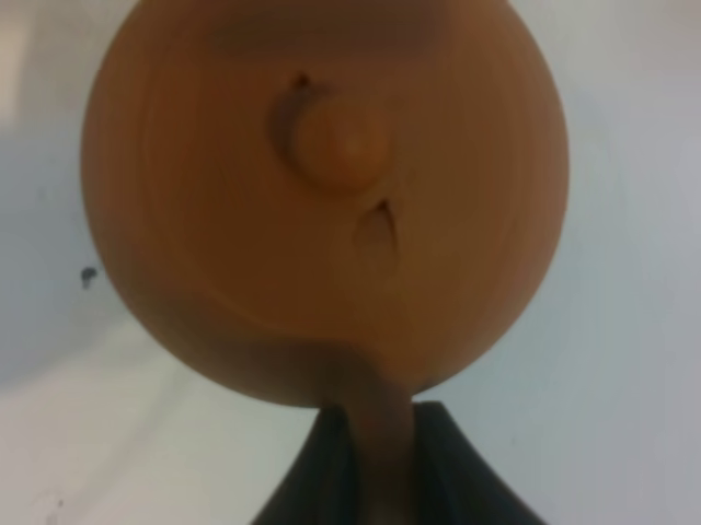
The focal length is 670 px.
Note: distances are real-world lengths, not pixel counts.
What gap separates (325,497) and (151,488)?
208mm

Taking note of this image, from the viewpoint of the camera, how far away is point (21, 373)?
19.8 cm

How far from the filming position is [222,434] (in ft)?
0.953

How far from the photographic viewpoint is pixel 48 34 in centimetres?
16.8

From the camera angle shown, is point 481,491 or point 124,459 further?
point 124,459

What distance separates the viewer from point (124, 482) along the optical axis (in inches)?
10.05

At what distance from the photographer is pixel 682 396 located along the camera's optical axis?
0.995ft

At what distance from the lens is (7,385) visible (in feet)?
0.639

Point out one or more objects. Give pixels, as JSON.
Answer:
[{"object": "brown teapot", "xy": [220, 219]}]

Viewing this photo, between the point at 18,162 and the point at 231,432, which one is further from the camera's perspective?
the point at 231,432

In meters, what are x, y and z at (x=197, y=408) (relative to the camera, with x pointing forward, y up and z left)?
(0.275, -0.059, 0.064)

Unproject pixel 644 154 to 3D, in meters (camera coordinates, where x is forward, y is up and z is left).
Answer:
(0.252, 0.041, -0.109)

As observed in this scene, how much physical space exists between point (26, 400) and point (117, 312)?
38 millimetres

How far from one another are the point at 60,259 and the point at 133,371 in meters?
0.058

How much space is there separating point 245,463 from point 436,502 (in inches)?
9.14

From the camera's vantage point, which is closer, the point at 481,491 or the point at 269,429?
the point at 481,491

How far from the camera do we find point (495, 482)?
8.9cm

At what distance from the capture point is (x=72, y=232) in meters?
0.197
